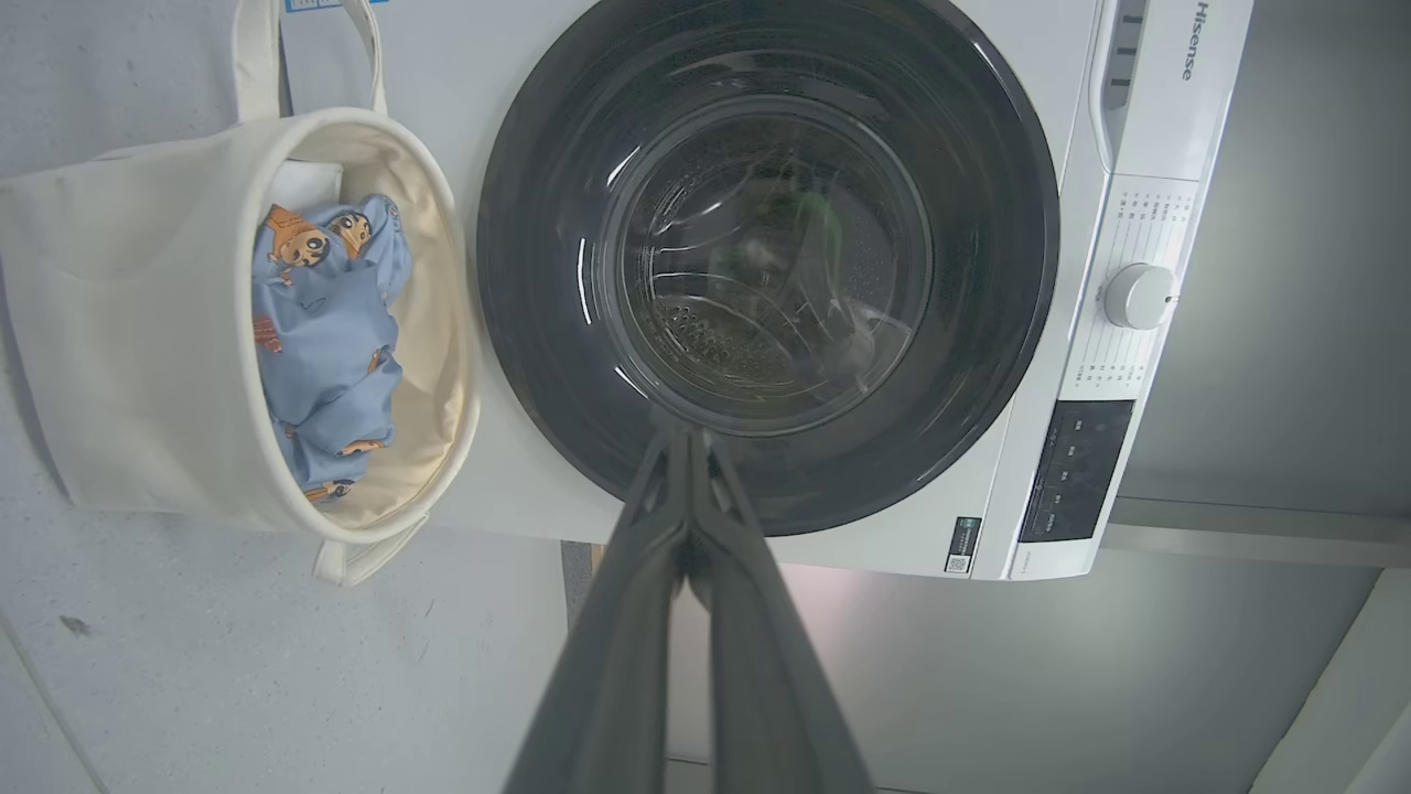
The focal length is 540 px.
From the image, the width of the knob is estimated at 2.1 inches.
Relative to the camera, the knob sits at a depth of 17.7 inches.
